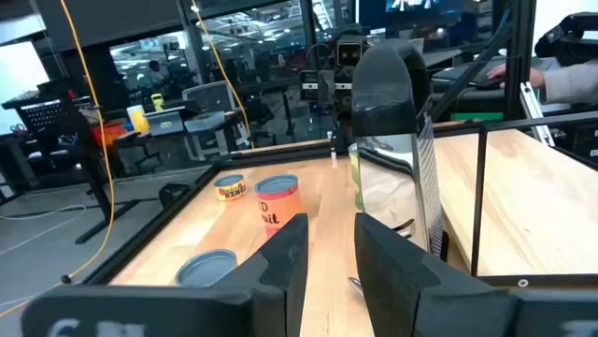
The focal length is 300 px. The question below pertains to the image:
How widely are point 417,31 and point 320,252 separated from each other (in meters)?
1.020

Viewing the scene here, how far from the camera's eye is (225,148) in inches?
98.94

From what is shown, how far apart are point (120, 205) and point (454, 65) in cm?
337.4

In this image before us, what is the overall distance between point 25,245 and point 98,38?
2.255 m

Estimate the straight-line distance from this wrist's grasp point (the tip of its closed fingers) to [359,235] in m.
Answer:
0.016

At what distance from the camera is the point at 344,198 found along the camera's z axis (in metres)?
0.539

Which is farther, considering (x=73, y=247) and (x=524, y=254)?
(x=73, y=247)

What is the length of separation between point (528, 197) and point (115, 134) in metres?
2.513

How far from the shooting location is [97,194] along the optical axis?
267.2 cm

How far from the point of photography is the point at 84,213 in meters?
3.241

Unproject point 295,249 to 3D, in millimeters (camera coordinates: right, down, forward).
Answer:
(-2, 19, 76)

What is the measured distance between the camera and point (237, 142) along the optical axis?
2724 millimetres

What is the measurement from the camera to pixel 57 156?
7.303 feet

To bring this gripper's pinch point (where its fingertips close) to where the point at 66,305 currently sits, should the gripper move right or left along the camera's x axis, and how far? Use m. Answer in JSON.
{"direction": "left", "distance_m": 0.038}

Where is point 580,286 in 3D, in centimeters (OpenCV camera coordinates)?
(22.9, 9.4, 24.7)

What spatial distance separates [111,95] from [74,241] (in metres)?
1.850

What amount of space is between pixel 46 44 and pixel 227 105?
7.743 feet

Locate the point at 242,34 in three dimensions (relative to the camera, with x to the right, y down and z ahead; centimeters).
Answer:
(-66.9, -155.5, 339.4)

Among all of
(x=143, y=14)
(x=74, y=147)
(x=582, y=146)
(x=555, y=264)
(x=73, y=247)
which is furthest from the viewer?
(x=143, y=14)

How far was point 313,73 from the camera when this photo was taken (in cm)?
55.9

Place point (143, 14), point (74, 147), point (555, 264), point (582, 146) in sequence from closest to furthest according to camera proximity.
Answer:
1. point (555, 264)
2. point (582, 146)
3. point (74, 147)
4. point (143, 14)

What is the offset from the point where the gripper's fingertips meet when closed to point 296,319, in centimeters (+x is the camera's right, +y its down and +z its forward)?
(-1.1, 1.8, -3.5)

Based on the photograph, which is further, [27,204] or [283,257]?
[27,204]

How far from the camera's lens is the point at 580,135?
2.160 feet

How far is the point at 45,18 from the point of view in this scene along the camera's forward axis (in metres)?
3.160

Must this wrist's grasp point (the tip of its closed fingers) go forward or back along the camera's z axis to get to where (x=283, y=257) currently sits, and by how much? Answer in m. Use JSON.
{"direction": "back", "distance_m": 0.039}

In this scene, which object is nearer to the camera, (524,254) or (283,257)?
(283,257)
